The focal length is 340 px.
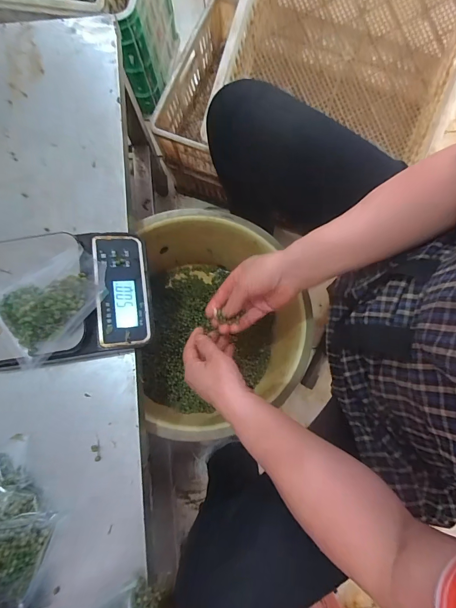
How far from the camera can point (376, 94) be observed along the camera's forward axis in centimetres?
79.7

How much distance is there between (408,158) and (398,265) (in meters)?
0.510

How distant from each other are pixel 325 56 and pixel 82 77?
58.1 cm

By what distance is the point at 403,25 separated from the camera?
0.770m

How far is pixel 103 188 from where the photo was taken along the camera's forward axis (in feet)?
1.647

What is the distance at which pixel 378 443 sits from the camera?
0.387 meters

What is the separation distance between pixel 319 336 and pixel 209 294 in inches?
13.64

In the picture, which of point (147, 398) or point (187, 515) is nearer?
point (147, 398)

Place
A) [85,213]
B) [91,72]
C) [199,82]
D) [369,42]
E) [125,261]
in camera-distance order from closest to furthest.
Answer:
[125,261]
[85,213]
[91,72]
[369,42]
[199,82]

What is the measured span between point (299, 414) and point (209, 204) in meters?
0.637

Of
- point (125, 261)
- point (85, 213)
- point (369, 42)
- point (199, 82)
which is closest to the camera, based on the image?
point (125, 261)

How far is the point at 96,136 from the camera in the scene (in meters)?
0.519

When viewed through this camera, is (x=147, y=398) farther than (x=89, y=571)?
Yes

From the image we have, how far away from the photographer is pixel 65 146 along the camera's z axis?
0.521m

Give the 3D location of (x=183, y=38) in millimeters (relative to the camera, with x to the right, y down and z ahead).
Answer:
(-139, -890, 1176)

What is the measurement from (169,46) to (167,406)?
3.612 ft

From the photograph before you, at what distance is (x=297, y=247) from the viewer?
392 mm

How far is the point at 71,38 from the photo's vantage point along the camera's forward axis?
0.562 meters

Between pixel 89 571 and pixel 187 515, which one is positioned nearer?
pixel 89 571

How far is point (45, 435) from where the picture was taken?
1.409ft

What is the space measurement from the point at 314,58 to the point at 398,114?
0.800 ft

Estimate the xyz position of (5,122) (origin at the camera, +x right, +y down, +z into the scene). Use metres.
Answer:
(-0.327, -0.267, 0.535)

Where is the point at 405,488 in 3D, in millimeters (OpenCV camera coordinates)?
(204, 211, 360)
